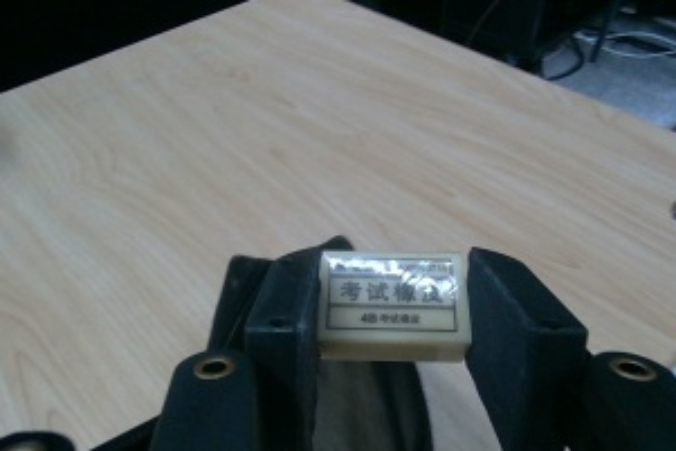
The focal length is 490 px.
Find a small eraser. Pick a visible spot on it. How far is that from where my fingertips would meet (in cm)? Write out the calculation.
Where the fingertips would meet: pixel (383, 297), depth ≈ 11.2 cm
Small eraser: pixel (389, 306), depth ≈ 9.4 cm
Forward = object depth − fingertip depth = 9.4 − 11.2 = -1.8 cm
Right of the fingertips ≈ 0.0 cm
Down from the fingertips ≈ 0.1 cm
Total distance = √(forward² + right² + down²) = √((-1.8)² + 0.0² + 0.1²) = 1.8 cm
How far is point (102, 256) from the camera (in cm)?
32.9
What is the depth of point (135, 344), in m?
0.28
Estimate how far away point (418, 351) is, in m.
0.09
